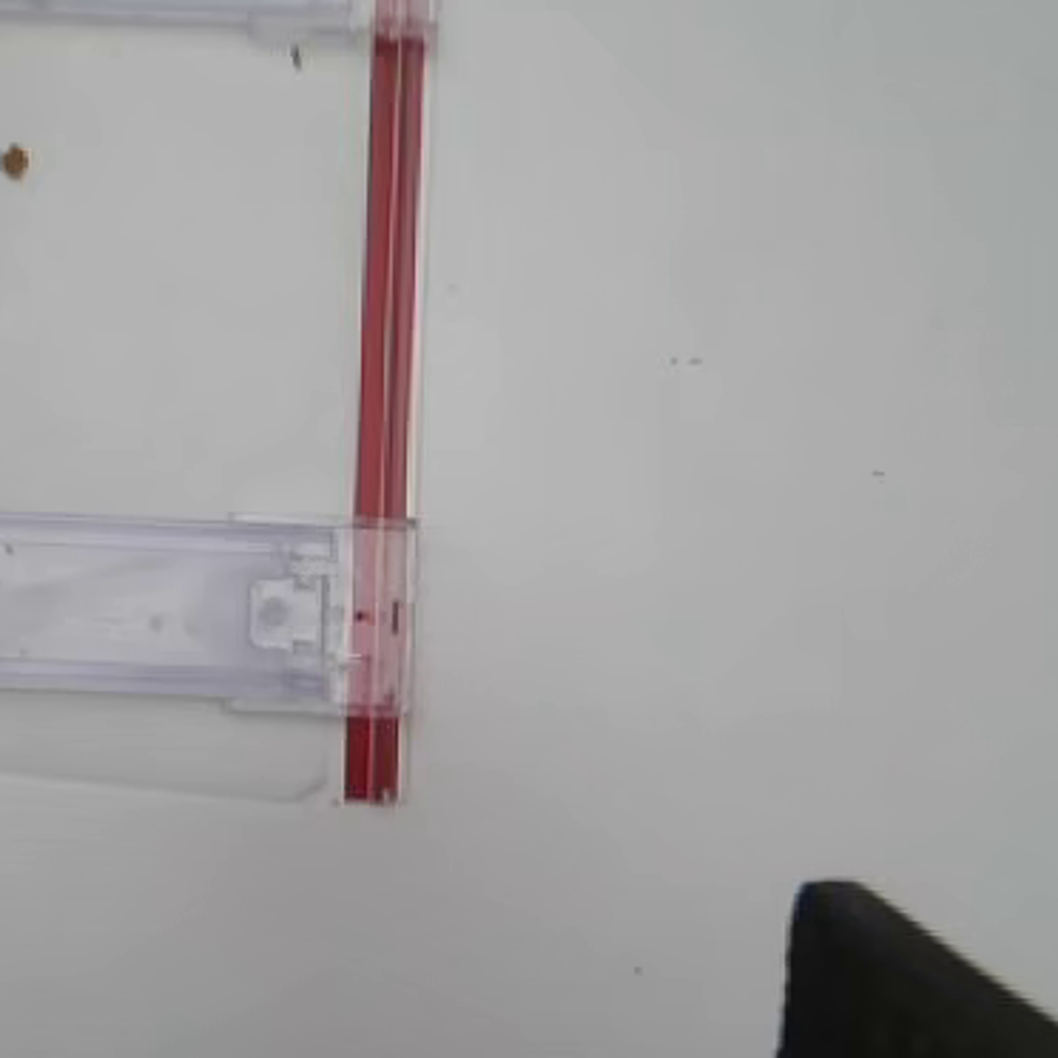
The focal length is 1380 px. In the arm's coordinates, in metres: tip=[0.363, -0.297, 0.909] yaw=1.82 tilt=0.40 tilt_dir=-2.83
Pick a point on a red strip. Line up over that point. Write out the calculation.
Red strip: at (399, 66)
Spot straight below the gripper: (355, 788)
Offset right in the image ≈ 0.006 m
Offset up in the image ≈ 0.139 m
Image right, in the arm's axes = (cos(yaw), sin(yaw)) = (cos(1.82), sin(1.82)) = (-0.247, 0.969)
Image up, in the arm's axes = (-sin(yaw), cos(yaw)) = (-0.969, -0.247)
Move = offset right * image right + offset up * image up = 0.006 * (-0.247, 0.969) + 0.139 * (-0.969, -0.247) = (-0.136, -0.029) m
Target = tip + move = (0.363, -0.297) + (-0.136, -0.029) = (0.227, -0.326) m
Length of the move = sqrt((-0.136)^2 + (-0.029)^2) = 0.139 m
Lined up before the move (within 0.02 m)? 0.139 >= 0.02, so no
